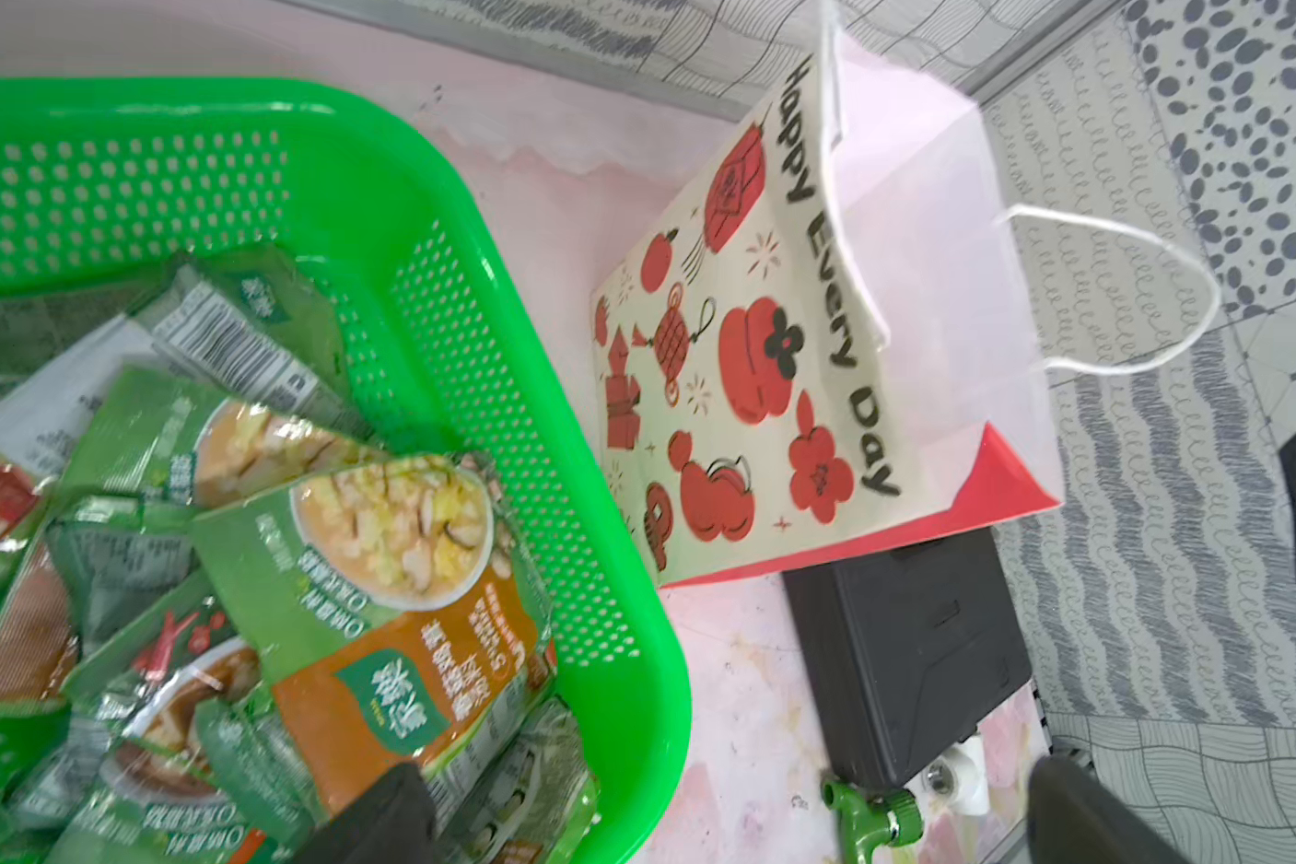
A caption banner slides in from one edge of the photo. From which edge, bottom or top, must it come to cover the pinched packet at pixel column 370, row 570 before the green packet at pixel column 512, row 839?

Top.

If this photo were rotated 180 degrees, which would then sit nearer the top edge, the green packet at pixel column 512, row 839 or the pinched packet at pixel column 370, row 570?

The green packet.

